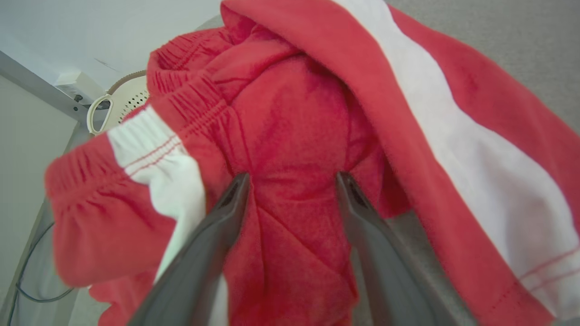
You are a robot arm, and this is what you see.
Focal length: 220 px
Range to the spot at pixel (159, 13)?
388 millimetres

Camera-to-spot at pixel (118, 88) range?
505 millimetres

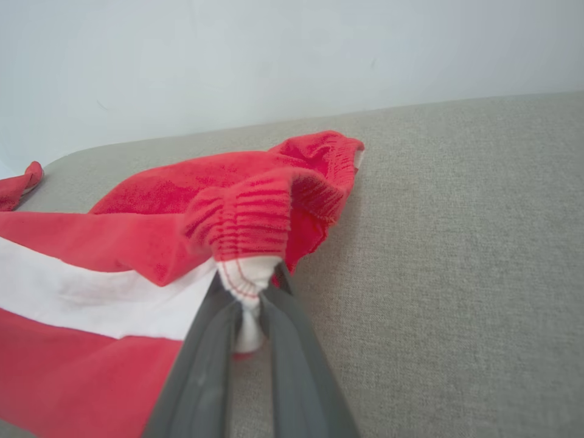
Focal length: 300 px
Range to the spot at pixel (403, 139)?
255 millimetres

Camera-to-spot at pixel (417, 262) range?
171 millimetres

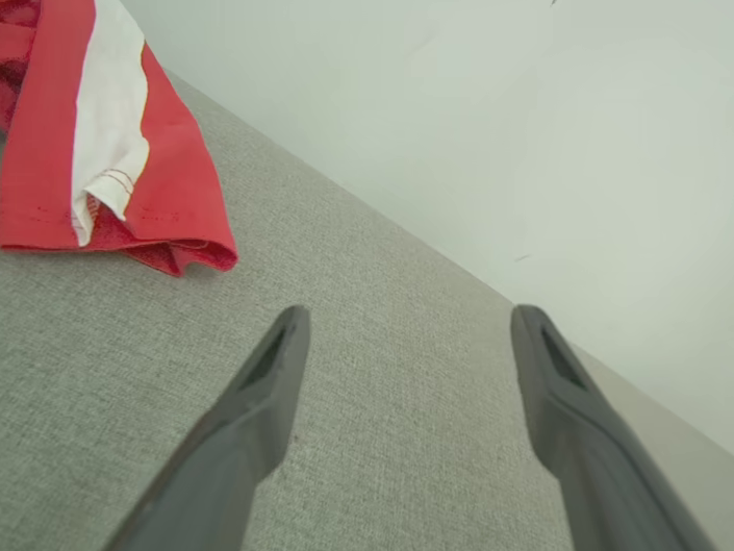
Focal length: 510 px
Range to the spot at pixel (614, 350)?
704 millimetres

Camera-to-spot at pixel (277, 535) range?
166 millimetres

